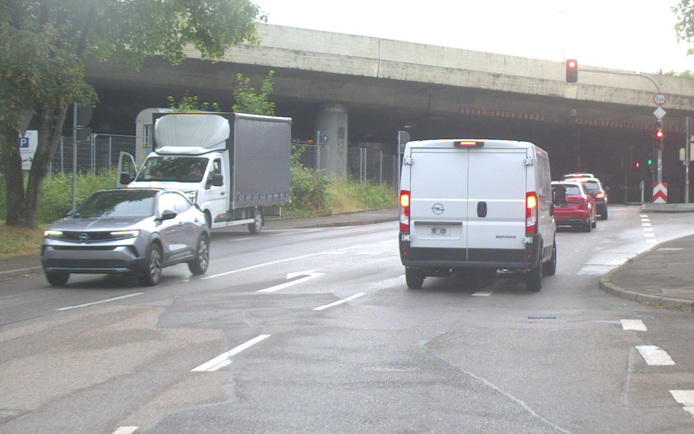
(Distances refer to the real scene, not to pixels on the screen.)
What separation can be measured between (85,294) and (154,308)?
2832 millimetres

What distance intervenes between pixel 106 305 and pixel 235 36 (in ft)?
52.0

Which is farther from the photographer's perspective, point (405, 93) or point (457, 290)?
point (405, 93)

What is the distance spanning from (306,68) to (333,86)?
435 centimetres

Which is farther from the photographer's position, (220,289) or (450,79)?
(450,79)

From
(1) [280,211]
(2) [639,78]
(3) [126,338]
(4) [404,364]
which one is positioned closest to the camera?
(4) [404,364]

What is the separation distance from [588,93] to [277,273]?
1907 inches

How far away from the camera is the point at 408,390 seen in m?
11.4

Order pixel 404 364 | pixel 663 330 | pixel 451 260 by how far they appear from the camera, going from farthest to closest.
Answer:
pixel 451 260
pixel 663 330
pixel 404 364

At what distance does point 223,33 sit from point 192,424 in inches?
1016

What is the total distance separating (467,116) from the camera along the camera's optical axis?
7342cm

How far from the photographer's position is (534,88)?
6946 cm

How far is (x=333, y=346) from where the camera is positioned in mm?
14319

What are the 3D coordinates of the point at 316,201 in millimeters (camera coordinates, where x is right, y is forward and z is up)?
(-1036, 48617, 533)

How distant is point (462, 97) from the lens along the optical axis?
2758 inches

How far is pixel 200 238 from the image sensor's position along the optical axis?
24.3 metres

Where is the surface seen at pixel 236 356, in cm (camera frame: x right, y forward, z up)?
(-103, 1345, -129)

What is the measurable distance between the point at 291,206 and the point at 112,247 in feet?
63.0

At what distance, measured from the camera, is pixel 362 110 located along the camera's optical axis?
7145cm

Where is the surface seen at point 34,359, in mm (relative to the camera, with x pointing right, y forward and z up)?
(-2840, 13110, -1288)

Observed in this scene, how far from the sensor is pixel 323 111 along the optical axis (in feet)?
244

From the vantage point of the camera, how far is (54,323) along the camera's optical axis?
16.5 m
